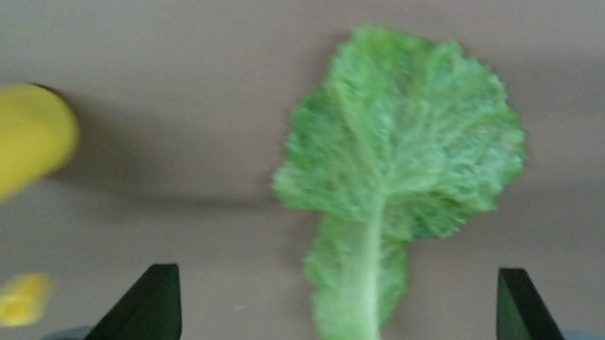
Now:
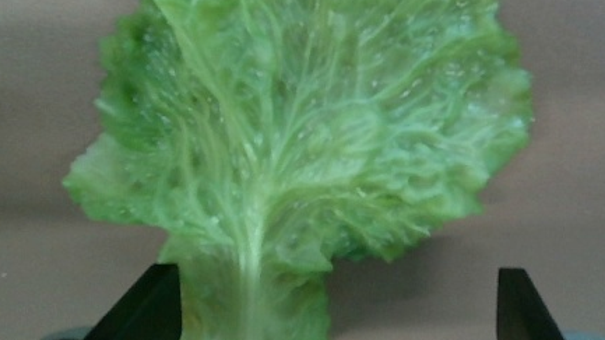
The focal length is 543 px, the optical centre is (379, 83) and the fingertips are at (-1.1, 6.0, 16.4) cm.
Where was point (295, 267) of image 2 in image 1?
[395, 237]
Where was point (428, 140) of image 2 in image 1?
[469, 168]
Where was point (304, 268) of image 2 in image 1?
[399, 237]
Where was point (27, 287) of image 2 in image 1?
[232, 249]
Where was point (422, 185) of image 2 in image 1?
[466, 192]
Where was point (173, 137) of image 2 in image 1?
[326, 164]
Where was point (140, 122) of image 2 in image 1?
[308, 155]
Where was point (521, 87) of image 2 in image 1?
[519, 139]
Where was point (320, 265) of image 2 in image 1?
[407, 237]
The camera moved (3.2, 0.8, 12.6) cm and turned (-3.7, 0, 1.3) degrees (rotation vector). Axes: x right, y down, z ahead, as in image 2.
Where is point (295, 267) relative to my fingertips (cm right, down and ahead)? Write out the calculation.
In image 1: (395, 237)
Lens distortion: small
With the camera's turn undone = (395, 237) rotated by (3.7, 0, -1.3) degrees = (398, 199)
Parallax in x = 398 - 295 = 103 px
Pixels from centre = 398 - 379 = 19 px
Depth = (focal length · move right - pixels from centre · move ahead) / parallax = (543 · 3.2 - 19 · 12.6) / 103 = (1737.6 - 239.4) / 103 = 1498.2 / 103 = 14.5 cm
Right of the camera = (x - centre x) · depth / focal length = (295 - 379) · 14.5 / 543 = -2.2 cm
Down from the camera = (y - centre y) · depth / focal length = (267 - 83) · 14.5 / 543 = 4.9 cm
Offset = (right, down, depth) - fingertips = (-2.2, 4.9, 14.5) - (-1.1, 6.0, 16.4) = (-1.1, -1.1, -1.9) cm
Between the fingers? maybe
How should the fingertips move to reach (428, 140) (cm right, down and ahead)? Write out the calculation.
In image 1: (469, 168)
Lens distortion: small
With the camera's turn undone = (469, 168) rotated by (3.7, 0, -1.3) degrees = (470, 130)
Parallax in x = 470 - 428 = 42 px
Pixels from centre = 470 - 379 = 91 px
Depth = (focal length · move right - pixels from centre · move ahead) / parallax = (543 · 3.2 - 91 · 12.6) / 42 = (1737.6 - 1146.6) / 42 = 591 / 42 = 14.1 cm
Right of the camera = (x - centre x) · depth / focal length = (428 - 379) · 14.1 / 543 = 1.3 cm
Down from the camera = (y - centre y) · depth / focal length = (140 - 83) · 14.1 / 543 = 1.5 cm
Offset = (right, down, depth) - fingertips = (1.3, 1.5, 14.1) - (-1.1, 6.0, 16.4) = (2.4, -4.5, -2.3) cm
Between the fingers? no
